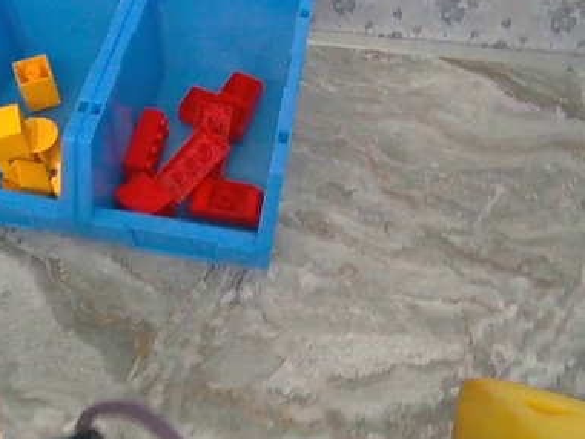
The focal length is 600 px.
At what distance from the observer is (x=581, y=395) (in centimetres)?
48.0

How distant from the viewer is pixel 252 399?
17.76 inches

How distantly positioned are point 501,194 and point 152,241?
0.316m

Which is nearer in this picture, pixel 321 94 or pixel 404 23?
pixel 321 94

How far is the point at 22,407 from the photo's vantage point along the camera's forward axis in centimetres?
42.9

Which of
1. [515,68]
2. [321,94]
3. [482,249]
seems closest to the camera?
[482,249]

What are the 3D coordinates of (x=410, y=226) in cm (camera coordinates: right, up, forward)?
(10.1, -0.5, 54.0)

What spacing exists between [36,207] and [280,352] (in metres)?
0.221

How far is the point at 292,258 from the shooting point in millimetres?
513

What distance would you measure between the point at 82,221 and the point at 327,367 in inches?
8.62

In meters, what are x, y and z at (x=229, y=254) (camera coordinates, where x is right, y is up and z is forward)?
(-0.049, -0.026, 0.460)

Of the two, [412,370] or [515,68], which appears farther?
[515,68]

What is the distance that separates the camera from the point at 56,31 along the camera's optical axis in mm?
577

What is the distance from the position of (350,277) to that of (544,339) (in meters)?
0.156

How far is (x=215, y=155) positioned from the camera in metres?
0.509

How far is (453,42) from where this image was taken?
677 millimetres

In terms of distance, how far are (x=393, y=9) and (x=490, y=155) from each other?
19.3 cm

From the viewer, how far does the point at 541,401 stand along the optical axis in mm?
88

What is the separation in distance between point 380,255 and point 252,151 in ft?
0.491

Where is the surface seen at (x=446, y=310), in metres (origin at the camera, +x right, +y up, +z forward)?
(0.121, -0.073, 0.503)

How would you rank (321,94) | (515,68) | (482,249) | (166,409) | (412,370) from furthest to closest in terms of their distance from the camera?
(515,68) → (321,94) → (482,249) → (412,370) → (166,409)

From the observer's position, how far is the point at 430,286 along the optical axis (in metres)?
0.513

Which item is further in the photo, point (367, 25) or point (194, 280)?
point (367, 25)
